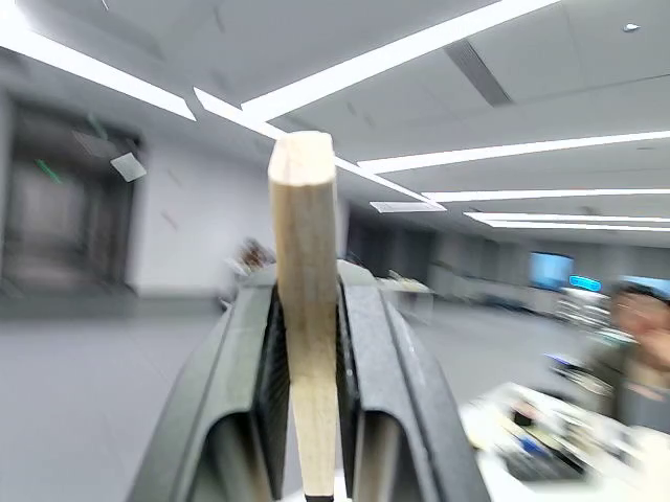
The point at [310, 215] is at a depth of 6.6 centimeters.
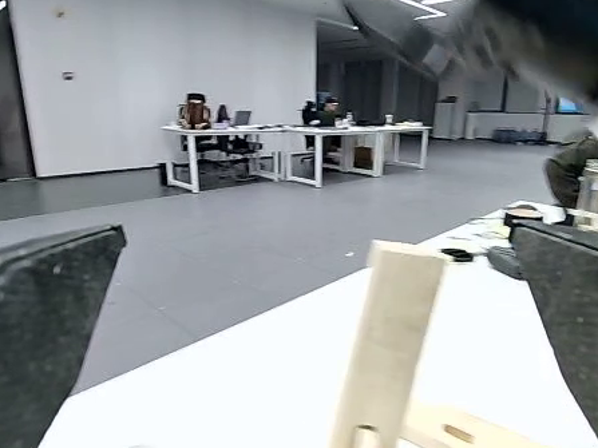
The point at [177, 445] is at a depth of 40.5 centimeters.
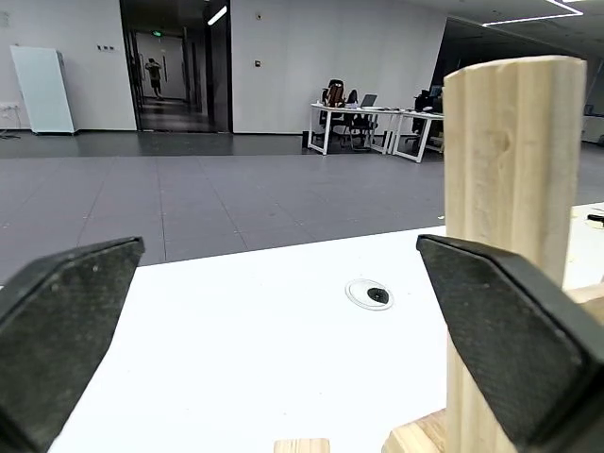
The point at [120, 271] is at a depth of 8.6 centimeters.
